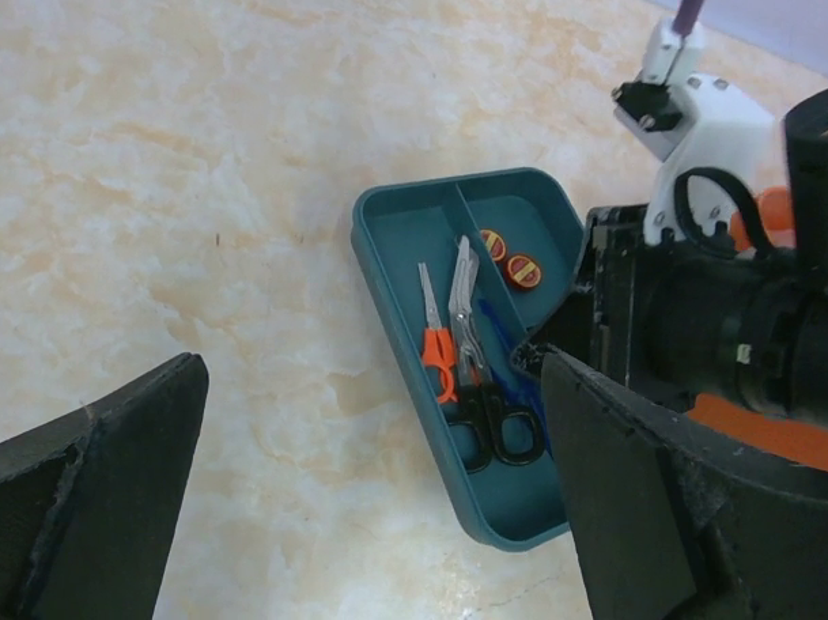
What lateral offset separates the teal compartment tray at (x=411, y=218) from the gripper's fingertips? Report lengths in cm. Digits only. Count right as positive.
2.7

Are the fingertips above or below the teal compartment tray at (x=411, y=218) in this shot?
below

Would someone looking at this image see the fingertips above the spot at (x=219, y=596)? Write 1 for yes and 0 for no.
1

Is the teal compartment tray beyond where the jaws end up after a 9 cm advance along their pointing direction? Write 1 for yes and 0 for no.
1

